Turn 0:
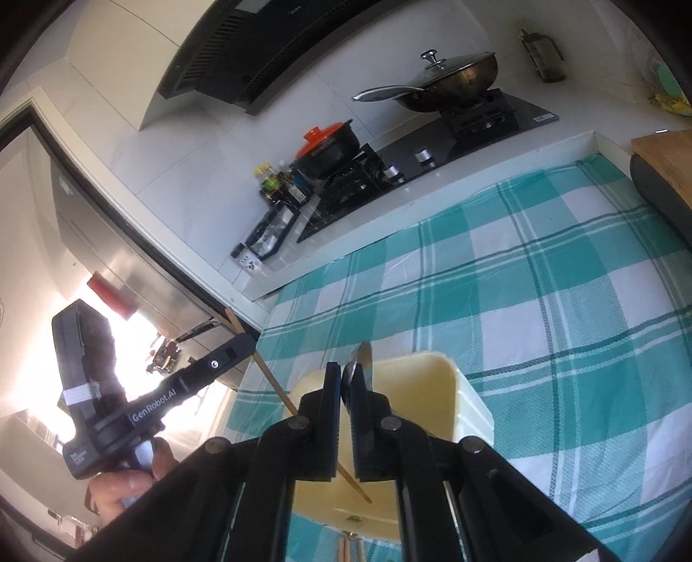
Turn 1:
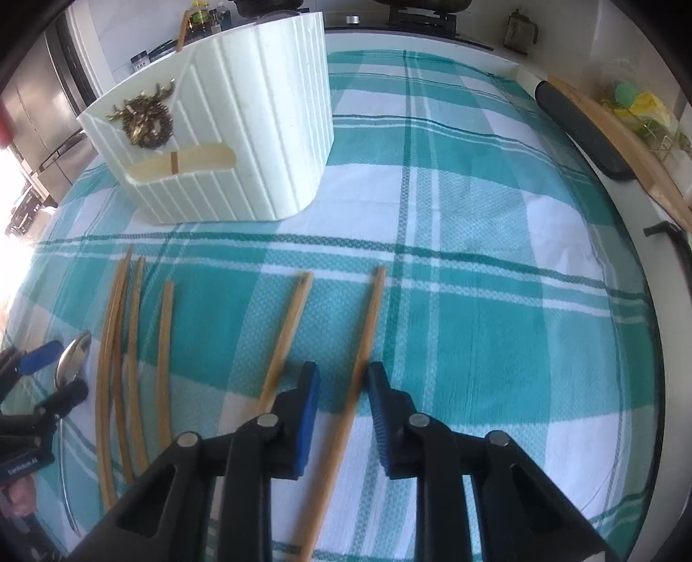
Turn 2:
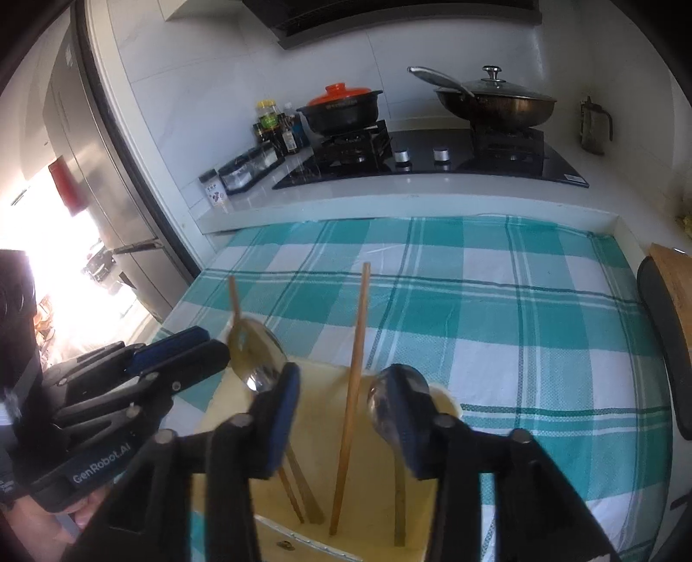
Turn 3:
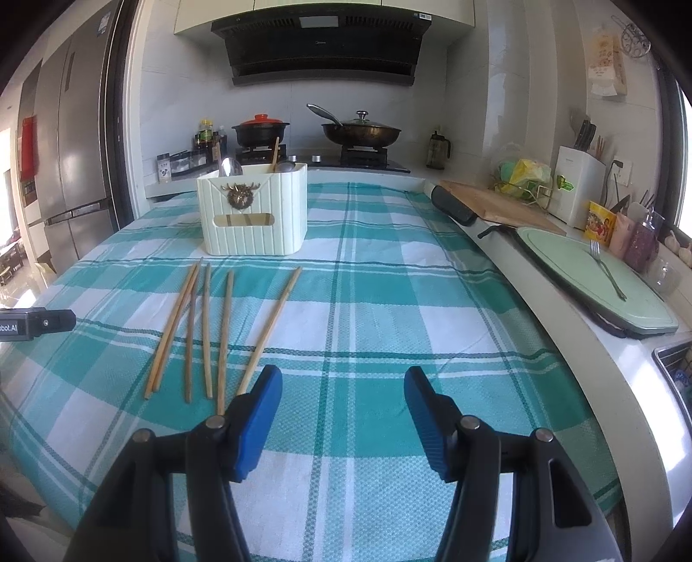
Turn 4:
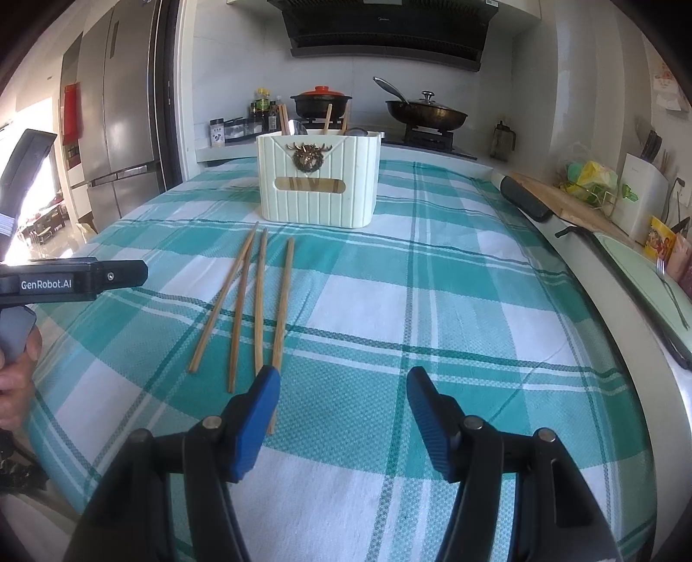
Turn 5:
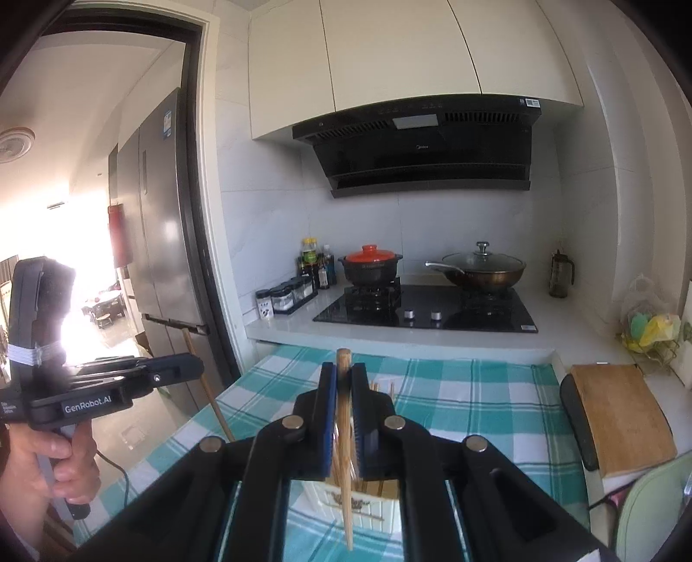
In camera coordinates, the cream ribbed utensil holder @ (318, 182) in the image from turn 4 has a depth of 31.4 centimeters.
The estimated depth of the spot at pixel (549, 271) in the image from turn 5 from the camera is 92.9 centimeters.
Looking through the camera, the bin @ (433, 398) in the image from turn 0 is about 16.8 centimeters away.
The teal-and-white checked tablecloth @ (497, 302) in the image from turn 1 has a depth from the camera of 13.4 centimeters.
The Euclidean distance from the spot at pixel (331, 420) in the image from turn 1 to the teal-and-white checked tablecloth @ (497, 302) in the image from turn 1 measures 11.0 centimeters.
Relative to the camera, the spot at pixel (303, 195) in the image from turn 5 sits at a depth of 129.8 centimeters.
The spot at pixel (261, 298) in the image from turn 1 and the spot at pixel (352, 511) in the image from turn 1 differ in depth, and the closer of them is the spot at pixel (352, 511) in the image from turn 1.
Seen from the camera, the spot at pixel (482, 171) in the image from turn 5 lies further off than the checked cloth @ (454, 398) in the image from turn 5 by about 32.4 centimeters.
